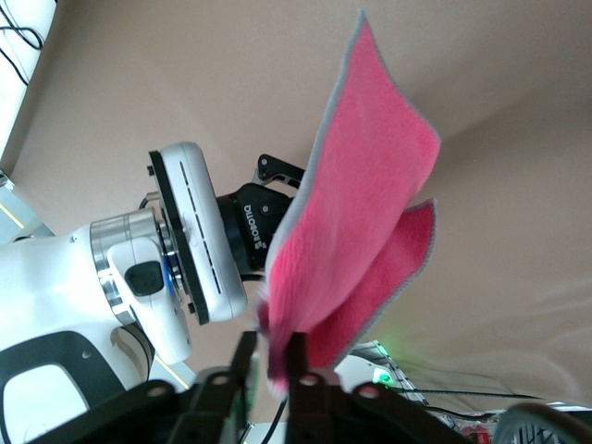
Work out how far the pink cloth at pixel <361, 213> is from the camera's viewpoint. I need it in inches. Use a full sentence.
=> The pink cloth at pixel <361, 213> appears at a camera distance of 7.0in.
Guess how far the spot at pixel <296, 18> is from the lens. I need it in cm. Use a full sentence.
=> The spot at pixel <296, 18> appears at a camera distance of 50.7cm.
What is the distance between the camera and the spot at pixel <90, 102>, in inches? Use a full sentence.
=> In camera coordinates, the spot at pixel <90, 102> has a depth of 29.7in.
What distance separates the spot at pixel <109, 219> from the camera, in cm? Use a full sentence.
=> The range from the camera to the spot at pixel <109, 219> is 24.7cm.
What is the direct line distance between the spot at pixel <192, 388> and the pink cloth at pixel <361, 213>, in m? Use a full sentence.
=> A string stretched from the spot at pixel <192, 388> to the pink cloth at pixel <361, 213> would measure 0.108m.
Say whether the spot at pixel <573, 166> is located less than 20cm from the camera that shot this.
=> No.
